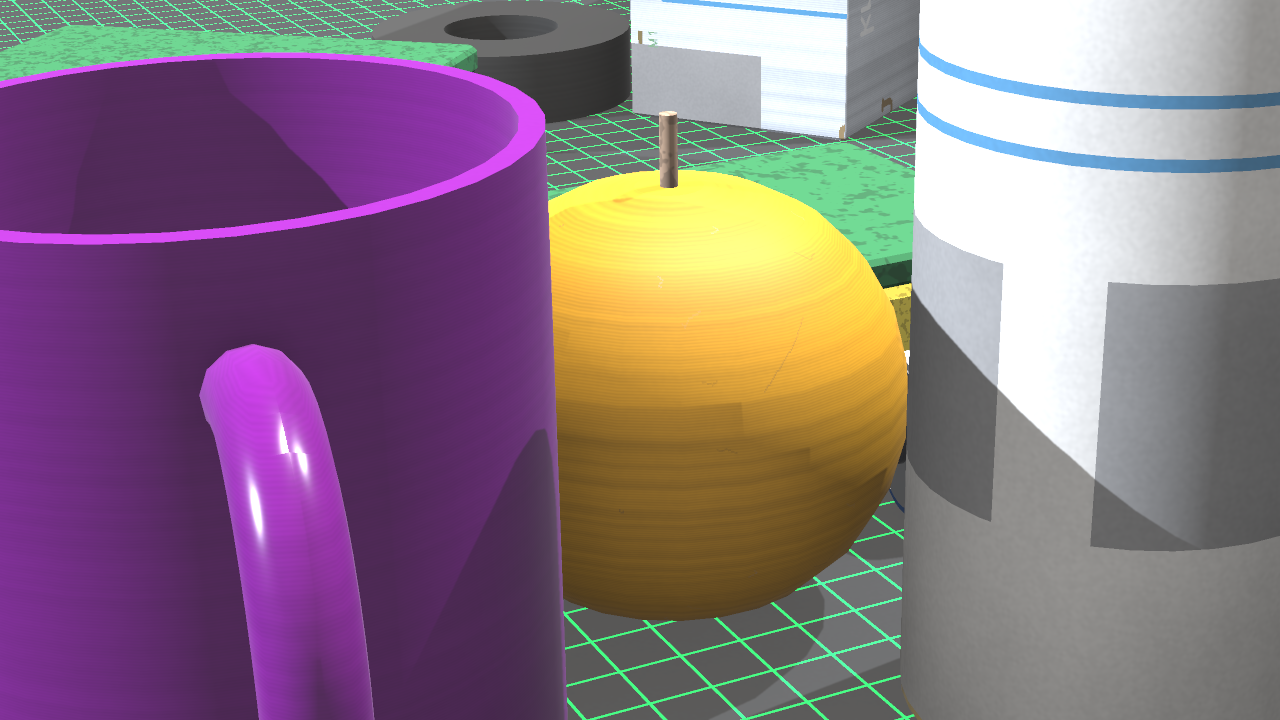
### how far away is the surface at (1106, 340) from the surface at (1222, 386)
a. 2.4 centimeters
b. 1.4 centimeters
b

### depth of the surface at (1106, 340)
a. 56.2 centimeters
b. 22.4 centimeters
c. 14.1 centimeters
d. 35.5 centimeters
b

### Depth of the surface at (909, 14) from the viewer?
a. 87.7 centimeters
b. 55.3 centimeters
c. 139.0 centimeters
b

### how far away is the surface at (1251, 245) from the camera in this shot
a. 21.9 centimeters
b. 45.2 centimeters
a

### Judging from the image, how far is the surface at (1251, 245) from the surface at (115, 449)?
a. 11.9 centimeters
b. 40.3 centimeters
c. 6.5 centimeters
d. 21.9 centimeters
a

### Kindly provide the distance between the surface at (909, 14) and the surface at (1108, 198).
a. 18.6 centimeters
b. 34.4 centimeters
b

